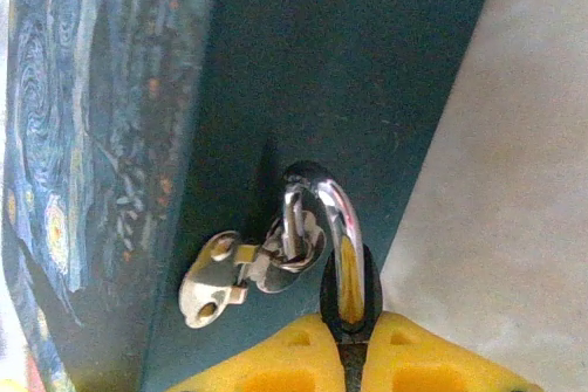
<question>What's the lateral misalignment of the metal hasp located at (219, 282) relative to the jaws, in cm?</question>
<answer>left by 2.5</answer>
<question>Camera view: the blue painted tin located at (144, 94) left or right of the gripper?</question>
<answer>left</answer>
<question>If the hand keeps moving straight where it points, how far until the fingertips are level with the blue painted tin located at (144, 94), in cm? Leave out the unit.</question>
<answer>1.5</answer>
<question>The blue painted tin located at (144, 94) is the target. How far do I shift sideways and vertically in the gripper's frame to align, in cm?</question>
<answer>left by 3.8; up by 4.8</answer>
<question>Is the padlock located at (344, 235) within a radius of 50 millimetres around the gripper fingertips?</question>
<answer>Yep.</answer>
